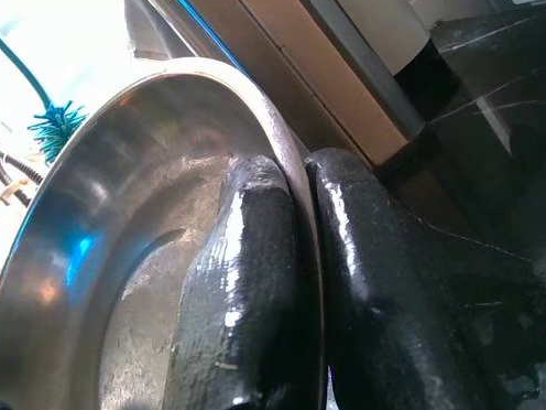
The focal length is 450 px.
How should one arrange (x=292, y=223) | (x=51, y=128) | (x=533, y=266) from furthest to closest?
(x=51, y=128), (x=533, y=266), (x=292, y=223)

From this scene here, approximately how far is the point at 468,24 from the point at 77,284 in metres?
0.465

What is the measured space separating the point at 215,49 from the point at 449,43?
0.973 ft

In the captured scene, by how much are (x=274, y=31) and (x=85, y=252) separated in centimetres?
17.4

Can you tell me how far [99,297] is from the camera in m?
0.204

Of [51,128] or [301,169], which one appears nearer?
[301,169]

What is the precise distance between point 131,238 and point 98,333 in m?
0.046

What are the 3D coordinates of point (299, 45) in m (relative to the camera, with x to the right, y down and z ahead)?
(0.017, -0.102, 0.276)

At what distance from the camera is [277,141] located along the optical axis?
0.300ft

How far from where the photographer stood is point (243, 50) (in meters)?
0.283

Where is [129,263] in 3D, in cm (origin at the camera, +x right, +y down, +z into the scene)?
(-6.5, 2.6, 19.7)

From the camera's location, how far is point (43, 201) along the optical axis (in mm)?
195

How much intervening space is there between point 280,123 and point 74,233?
0.146 metres

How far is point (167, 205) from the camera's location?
0.183m

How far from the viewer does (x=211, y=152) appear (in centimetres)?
16.3

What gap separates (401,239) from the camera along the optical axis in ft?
0.208

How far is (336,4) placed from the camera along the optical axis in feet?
0.896

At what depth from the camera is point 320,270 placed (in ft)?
0.231

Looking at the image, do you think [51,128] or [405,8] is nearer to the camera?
[405,8]

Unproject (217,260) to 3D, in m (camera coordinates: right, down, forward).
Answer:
(-0.008, 0.008, 0.063)

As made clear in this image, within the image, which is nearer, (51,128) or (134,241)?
(134,241)

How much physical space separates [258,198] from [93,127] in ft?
0.420

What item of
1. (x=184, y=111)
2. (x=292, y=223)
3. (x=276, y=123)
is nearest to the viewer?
(x=292, y=223)
